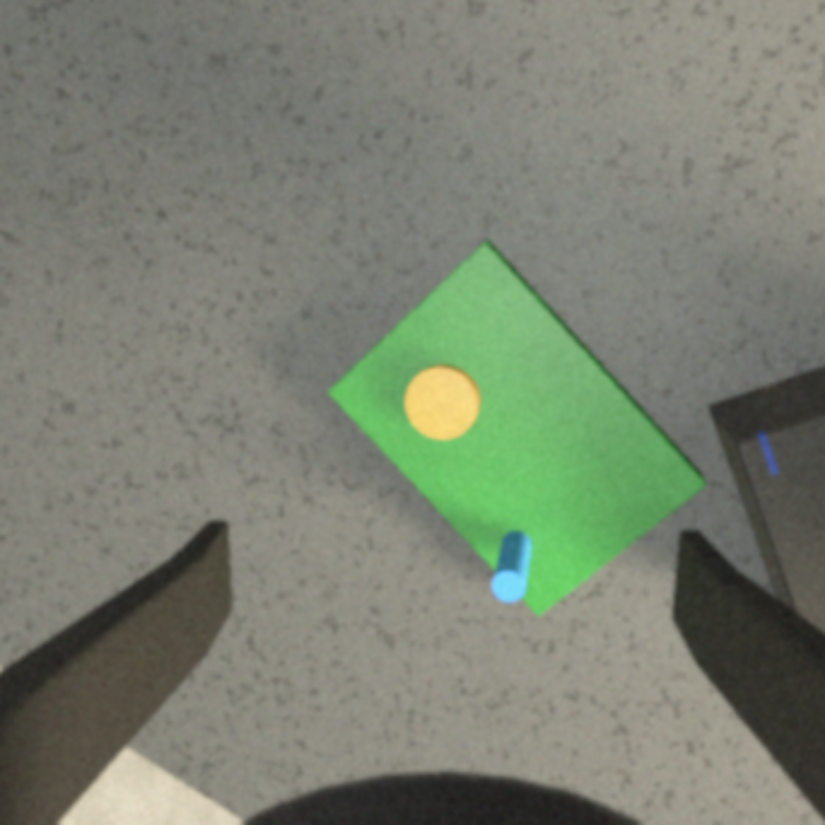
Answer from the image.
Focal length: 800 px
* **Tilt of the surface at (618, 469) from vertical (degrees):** 90 deg
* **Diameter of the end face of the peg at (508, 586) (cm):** 0.9 cm
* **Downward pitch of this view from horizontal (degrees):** 72 deg
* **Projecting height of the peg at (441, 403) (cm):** 0.6 cm
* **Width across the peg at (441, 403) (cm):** 2.2 cm
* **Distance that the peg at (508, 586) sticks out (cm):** 3.0 cm
